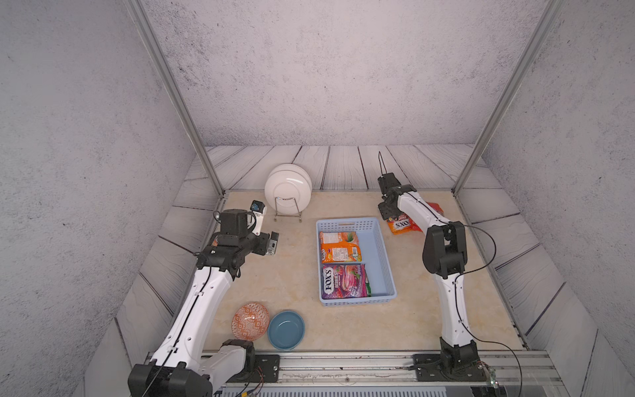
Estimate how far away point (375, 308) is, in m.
0.864
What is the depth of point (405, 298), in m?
0.888
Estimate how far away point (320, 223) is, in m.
1.014
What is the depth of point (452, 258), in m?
0.629
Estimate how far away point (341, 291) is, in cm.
84.2
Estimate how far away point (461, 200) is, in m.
1.257
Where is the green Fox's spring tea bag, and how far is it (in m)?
(367, 286), 0.882 m
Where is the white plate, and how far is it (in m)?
(287, 187), 1.032 m
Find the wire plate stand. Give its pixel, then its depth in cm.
(299, 216), 110.4 cm
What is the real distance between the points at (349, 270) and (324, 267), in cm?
9.1
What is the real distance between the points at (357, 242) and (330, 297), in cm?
27.2
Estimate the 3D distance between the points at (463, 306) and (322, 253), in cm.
49.9
